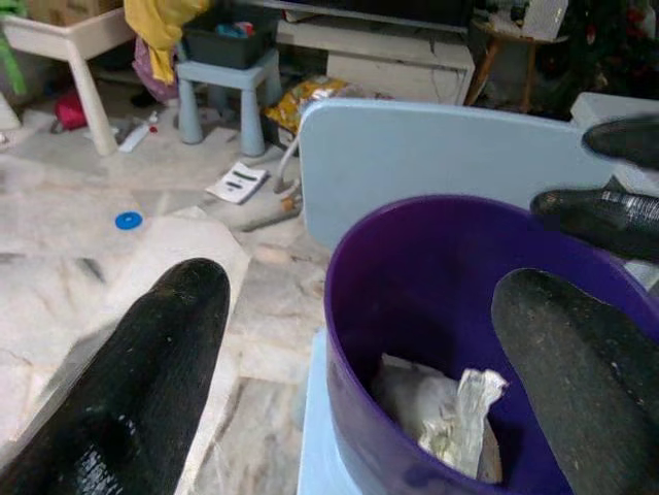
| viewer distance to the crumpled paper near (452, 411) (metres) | 0.465 |
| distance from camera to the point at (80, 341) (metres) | 0.909 |
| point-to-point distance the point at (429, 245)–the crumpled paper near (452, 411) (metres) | 0.187 |
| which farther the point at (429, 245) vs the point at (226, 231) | point at (226, 231) |
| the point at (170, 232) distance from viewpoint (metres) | 1.163 |
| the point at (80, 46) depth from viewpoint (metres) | 1.186 |
